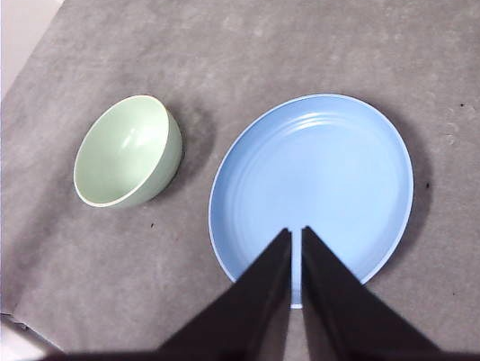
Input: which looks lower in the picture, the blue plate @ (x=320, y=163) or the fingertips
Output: the fingertips
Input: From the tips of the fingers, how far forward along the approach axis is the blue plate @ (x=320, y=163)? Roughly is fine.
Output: 10 inches
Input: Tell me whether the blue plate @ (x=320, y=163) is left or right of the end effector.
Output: right
